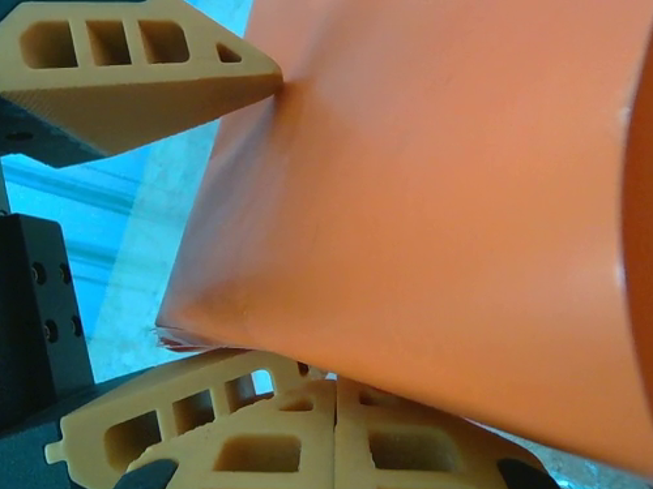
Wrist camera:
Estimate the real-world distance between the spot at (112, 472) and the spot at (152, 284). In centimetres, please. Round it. Best guess: 38 centimetres.
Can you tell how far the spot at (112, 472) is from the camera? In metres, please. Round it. It's roughly 0.10 metres from the lens.
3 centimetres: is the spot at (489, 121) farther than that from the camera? Yes.
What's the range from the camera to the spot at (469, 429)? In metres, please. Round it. It's 0.07 metres away.
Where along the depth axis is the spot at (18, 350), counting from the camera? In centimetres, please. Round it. The depth is 13 centimetres.
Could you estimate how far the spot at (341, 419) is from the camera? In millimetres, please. The spot at (341, 419) sits about 76 millimetres away.
